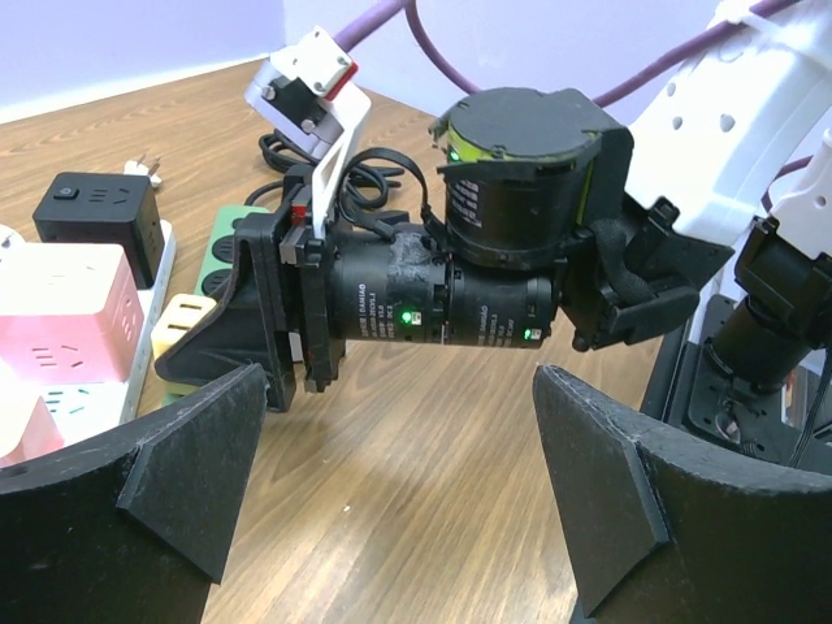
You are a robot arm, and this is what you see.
If the hand sits mid-frame, which side of it, left or right, has more room to spare because of the yellow plug? Right.
To bring the yellow plug to the middle of the view, should the viewport pan left or right? Left.
To push the pink cube near (70, 308) off the nearer of the photo's left and right edges, which side of it do I poke, right or left? Right.
